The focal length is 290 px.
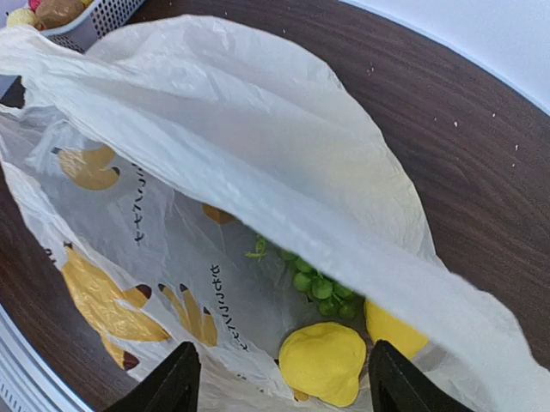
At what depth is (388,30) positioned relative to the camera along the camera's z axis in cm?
38.9

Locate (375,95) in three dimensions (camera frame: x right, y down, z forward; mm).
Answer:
(125, -140, 346)

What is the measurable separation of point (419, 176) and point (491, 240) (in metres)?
0.123

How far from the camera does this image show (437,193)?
304 millimetres

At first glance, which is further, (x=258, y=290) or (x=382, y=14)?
(x=382, y=14)

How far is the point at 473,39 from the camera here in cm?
35.9

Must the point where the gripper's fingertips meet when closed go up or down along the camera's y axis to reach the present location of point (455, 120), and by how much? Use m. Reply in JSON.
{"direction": "up", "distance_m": 0.168}

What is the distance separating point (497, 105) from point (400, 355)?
17.76 inches

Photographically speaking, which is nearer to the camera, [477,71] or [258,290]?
[258,290]

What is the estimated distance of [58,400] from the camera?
0.753ft

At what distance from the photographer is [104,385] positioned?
0.242 meters

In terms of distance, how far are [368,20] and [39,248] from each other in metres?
0.594

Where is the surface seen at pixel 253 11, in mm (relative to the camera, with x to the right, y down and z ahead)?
(-41, -315, 404)

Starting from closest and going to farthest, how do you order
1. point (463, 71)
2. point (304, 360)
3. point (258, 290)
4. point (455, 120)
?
1. point (304, 360)
2. point (258, 290)
3. point (455, 120)
4. point (463, 71)

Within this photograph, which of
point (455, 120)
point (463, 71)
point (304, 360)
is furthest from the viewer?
point (463, 71)

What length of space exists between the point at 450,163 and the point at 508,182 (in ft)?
0.323

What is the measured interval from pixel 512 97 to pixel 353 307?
1.413 ft

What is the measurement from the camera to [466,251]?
0.282 metres

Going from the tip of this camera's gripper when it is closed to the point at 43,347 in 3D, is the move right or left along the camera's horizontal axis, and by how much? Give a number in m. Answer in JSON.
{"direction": "left", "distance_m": 0.297}

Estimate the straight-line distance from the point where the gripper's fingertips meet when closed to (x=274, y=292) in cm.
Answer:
18.4

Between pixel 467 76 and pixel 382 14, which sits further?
pixel 382 14

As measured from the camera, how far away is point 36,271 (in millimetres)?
280

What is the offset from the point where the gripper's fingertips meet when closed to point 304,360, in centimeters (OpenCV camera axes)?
(1.8, 6.7, 11.2)

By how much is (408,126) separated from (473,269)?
0.189 metres

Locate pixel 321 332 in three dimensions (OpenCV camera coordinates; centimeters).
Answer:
(3.5, 10.5, 22.1)

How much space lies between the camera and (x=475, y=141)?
1.069 ft

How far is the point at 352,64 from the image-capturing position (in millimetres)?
363
